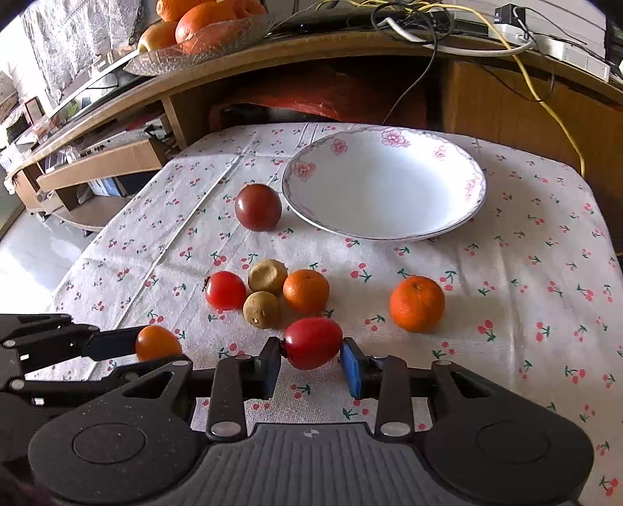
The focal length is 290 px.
For my lab report, what is the width of the dark tomato at x=257, y=206? Use a full sentence.
To fit around the dark tomato at x=257, y=206, the fingers should spread 1.6 inches.

The red tomato at x=313, y=342 or the white plate: which one is nearer the camera? Use a full sentence.
Of the red tomato at x=313, y=342 and the white plate, the camera is closer to the red tomato.

What's the distance from my viewpoint to the dark tomato at x=257, y=206? Tell me briefly.
The depth of the dark tomato at x=257, y=206 is 9.2 inches.

